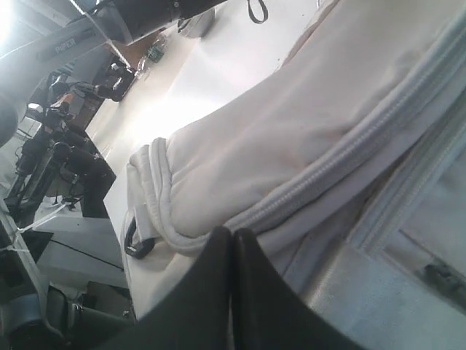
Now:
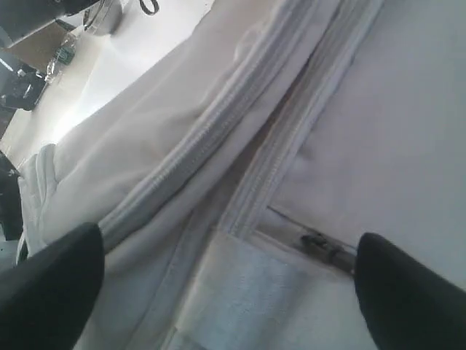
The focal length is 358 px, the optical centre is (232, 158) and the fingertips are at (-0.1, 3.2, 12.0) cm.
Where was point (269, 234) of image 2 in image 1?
[394, 257]
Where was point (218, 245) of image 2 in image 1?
[345, 259]
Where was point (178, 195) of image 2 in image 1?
[312, 204]
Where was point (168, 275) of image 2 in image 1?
[285, 280]
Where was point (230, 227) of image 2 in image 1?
[359, 243]
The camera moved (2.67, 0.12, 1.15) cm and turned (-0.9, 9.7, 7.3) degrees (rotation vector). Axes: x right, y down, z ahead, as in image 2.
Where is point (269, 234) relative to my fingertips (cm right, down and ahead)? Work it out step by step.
Match in image 1: (394, 257)
Lens distortion: small
Without the rotation = (394, 257) rotated by (0.9, -9.7, -7.3) degrees = (335, 229)
Parallax in x = 335 − 269 = 66 px
Pixels from centre = 335 − 232 = 103 px
Depth = (focal length × move right − pixels from centre × move ahead) ÷ parallax = (358 × 2.67 − 103 × 1.15) ÷ 66 = (955.86 − 118.45) ÷ 66 = 837.41 ÷ 66 = 12.7 cm
Right of the camera = (x − centre x) × depth ÷ focal length = (269 − 232) × 12.7 ÷ 358 = 1.3 cm
Down from the camera = (y − centre y) × depth ÷ focal length = (234 − 158) × 12.7 ÷ 358 = 2.7 cm
Offset = (right, down, depth) − fingertips = (1.3, 2.7, 12.7) − (-0.1, 3.2, 12.0) = (1.4, -0.5, 0.7) cm
Would closing now pinch that exact spot? maybe
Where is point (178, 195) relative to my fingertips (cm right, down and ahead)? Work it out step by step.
Match in image 1: (312, 204)
Lens distortion: small
Without the rotation = (312, 204) rotated by (0.9, -9.7, -7.3) degrees = (255, 191)
Parallax in x = 255 − 178 = 77 px
Pixels from centre = 255 − 232 = 23 px
Depth = (focal length × move right − pixels from centre × move ahead) ÷ parallax = (358 × 2.67 − 23 × 1.15) ÷ 77 = (955.86 − 26.45) ÷ 77 = 929.41 ÷ 77 = 12.1 cm
Right of the camera = (x − centre x) × depth ÷ focal length = (178 − 232) × 12.1 ÷ 358 = -1.8 cm
Down from the camera = (y − centre y) × depth ÷ focal length = (195 − 158) × 12.1 ÷ 358 = 1.3 cm
Offset = (right, down, depth) − fingertips = (-1.8, 1.3, 12.1) − (-0.1, 3.2, 12.0) = (-1.7, -1.9, 0.1) cm
Would closing now pinch that exact spot? maybe
